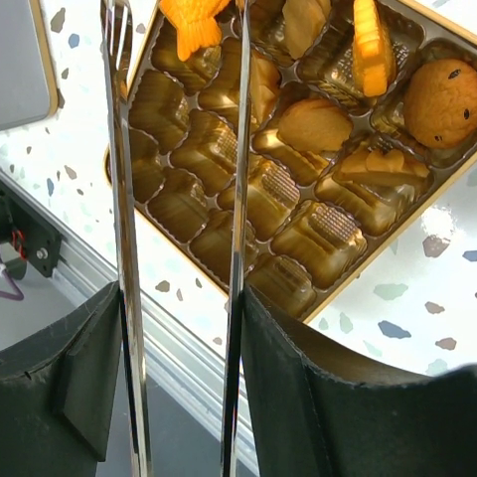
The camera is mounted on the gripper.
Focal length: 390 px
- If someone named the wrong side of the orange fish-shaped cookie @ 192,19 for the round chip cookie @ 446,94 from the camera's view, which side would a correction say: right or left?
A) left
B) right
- B
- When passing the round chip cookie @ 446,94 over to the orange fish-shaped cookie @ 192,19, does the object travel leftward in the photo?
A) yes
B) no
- A
